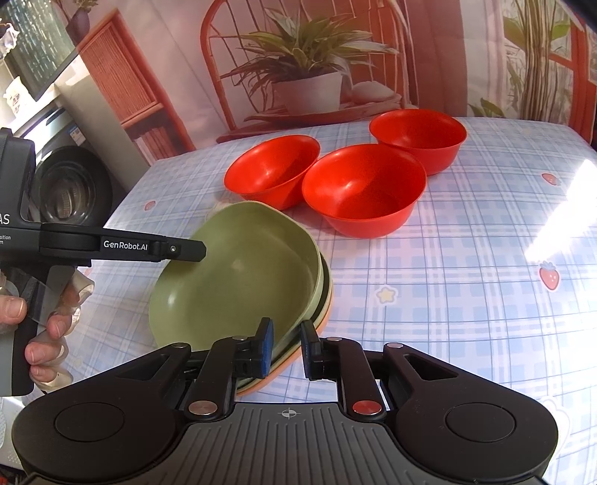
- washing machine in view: yep
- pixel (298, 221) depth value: 30.3 cm
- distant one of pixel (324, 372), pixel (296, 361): pixel (296, 361)
